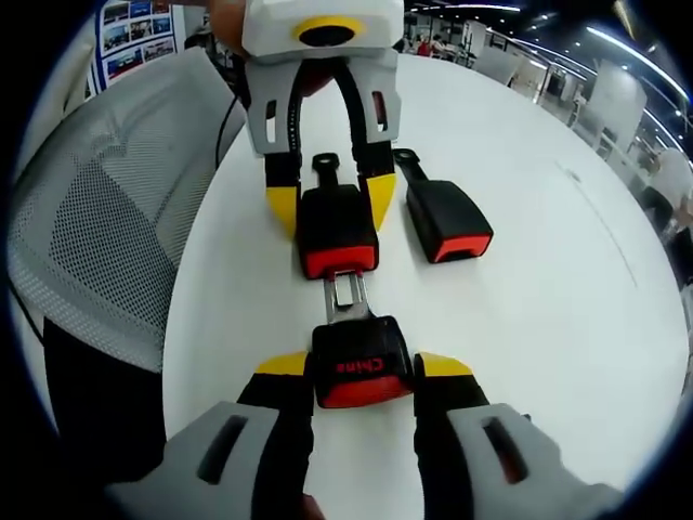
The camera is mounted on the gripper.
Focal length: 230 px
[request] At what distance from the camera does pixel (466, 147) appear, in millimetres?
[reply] 270 mm
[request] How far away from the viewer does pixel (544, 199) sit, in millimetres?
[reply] 225 mm
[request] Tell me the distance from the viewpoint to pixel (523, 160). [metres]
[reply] 0.269 m
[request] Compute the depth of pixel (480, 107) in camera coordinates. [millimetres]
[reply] 369 mm
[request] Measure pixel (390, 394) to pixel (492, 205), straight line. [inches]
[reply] 8.4 in
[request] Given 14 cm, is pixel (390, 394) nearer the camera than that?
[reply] Yes
